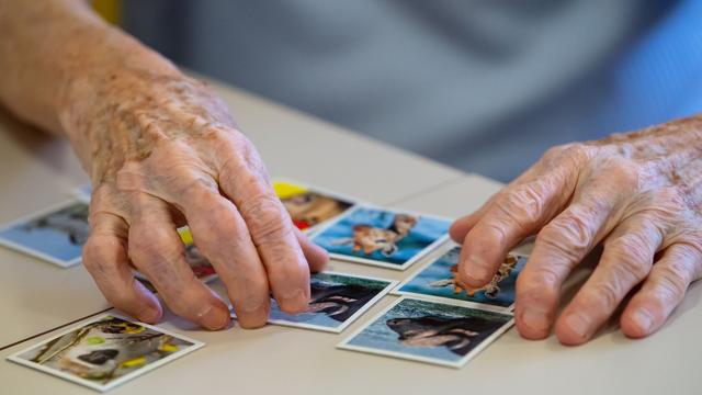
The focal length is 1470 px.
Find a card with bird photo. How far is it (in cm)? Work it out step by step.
Pixel: (104, 352)
Edge pixels: (8, 359), (203, 343)
Apparent span = √((203 - 8)² + (359 - 343)²) = 196 px
True span ≈ 7.7 cm
Distance = focal length · true span / apparent span = 1470 · 7.7 / 196 = 57.8 cm
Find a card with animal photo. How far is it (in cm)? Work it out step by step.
Pixel: (430, 331)
Edge pixels: (338, 347), (511, 325)
Apparent span = √((511 - 338)² + (347 - 325)²) = 174 px
True span ≈ 6.8 cm
Distance = focal length · true span / apparent span = 1470 · 6.8 / 174 = 57.4 cm
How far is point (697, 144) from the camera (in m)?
0.642
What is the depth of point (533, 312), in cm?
56.6
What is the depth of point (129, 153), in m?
0.632
